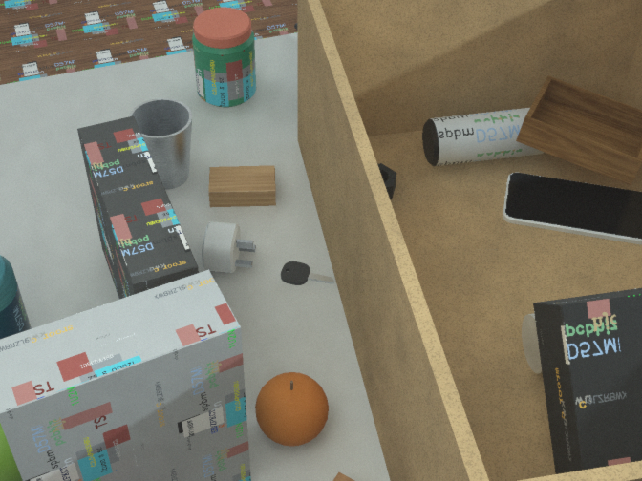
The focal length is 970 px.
> please estimate depth for the key located at (301, 274)
In cm, please. Number only.
96.7
> Is pixel (489, 94) farther from the camera than pixel (61, 63), or is it the other way around?
pixel (61, 63)
> How far from the jar located at (224, 56) is the key located at (301, 274), in cm? Number only.
29.3
> Looking at this photo, is pixel (366, 197) farther from the camera than the cup located at (166, 147)?
No
> What distance separates the jar located at (224, 56) from the camera, in cm? Number only.
110.3
> Is pixel (476, 3) less than 200 cm out from the lens?
Yes
> I'd like to know the distance between pixel (366, 197) and pixel (269, 190). In cm, please. Number only.
28.1
> How much deeper does pixel (291, 74) sit in the image than pixel (269, 190), in cm? Number only.
18.4
